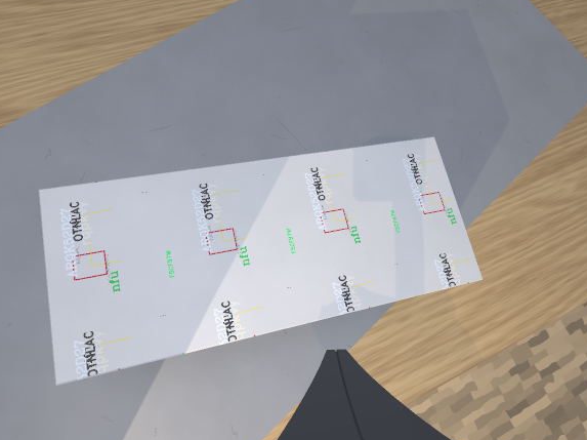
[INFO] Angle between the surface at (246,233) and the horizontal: 0 deg
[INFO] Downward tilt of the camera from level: 70 deg
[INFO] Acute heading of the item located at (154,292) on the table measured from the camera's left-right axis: 14 deg
